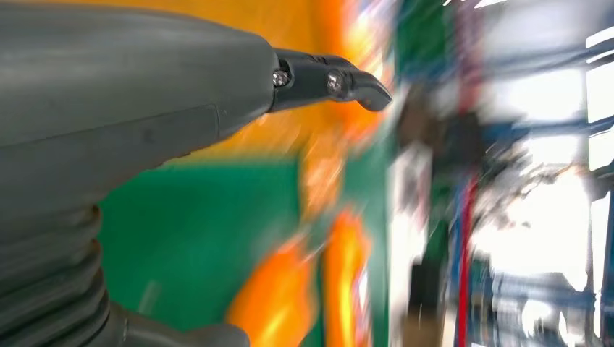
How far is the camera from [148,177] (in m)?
0.267
